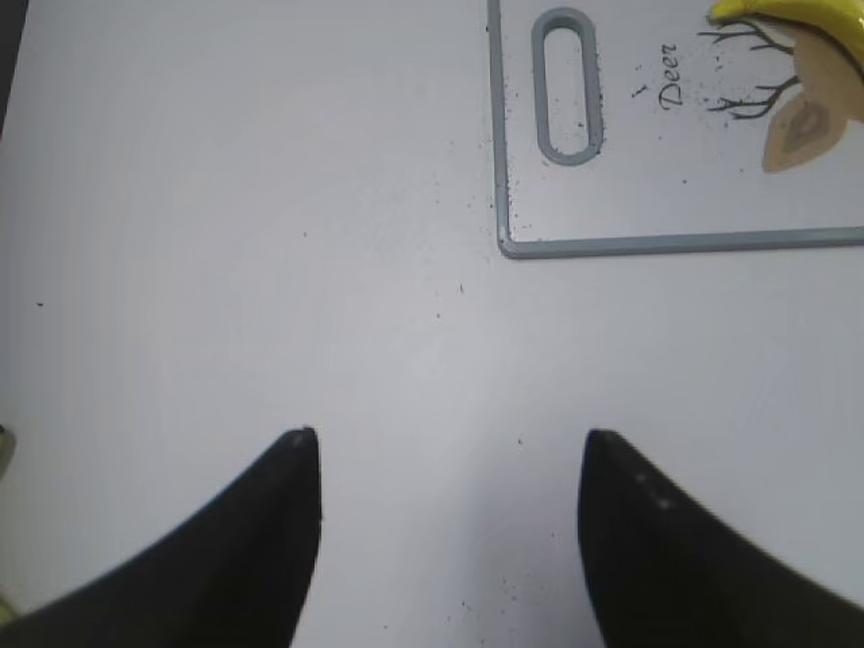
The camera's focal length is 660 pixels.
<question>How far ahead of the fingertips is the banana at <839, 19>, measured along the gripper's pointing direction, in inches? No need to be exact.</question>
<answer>13 inches</answer>
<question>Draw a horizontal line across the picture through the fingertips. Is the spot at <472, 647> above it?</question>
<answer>no</answer>
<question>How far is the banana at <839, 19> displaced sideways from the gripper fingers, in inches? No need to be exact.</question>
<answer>9 inches right</answer>
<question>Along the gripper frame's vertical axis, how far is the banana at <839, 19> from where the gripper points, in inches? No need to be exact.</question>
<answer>4 inches up</answer>
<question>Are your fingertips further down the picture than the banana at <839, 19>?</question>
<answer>yes</answer>
